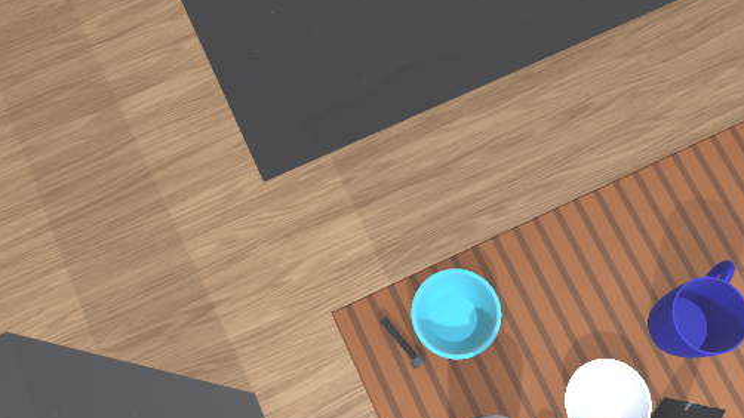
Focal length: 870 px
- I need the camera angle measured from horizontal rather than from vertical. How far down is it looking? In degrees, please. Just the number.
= 76
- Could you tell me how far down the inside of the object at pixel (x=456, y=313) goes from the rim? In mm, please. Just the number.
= 36
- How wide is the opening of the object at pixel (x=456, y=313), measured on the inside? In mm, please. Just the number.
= 83
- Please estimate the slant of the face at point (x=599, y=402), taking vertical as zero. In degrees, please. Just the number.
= 90
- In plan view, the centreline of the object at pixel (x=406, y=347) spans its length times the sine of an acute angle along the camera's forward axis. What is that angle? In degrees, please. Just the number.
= 51
